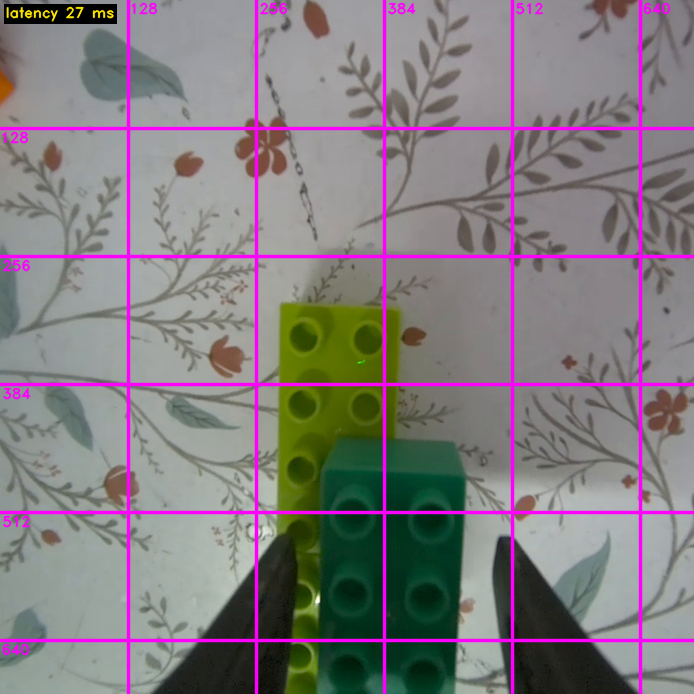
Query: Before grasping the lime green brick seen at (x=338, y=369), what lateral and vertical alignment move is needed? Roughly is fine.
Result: Left: 2 cm; up: 4 cm.
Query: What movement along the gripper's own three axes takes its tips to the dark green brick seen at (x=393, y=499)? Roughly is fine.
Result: Left: 0 cm; up: 2 cm; back: 0 cm.
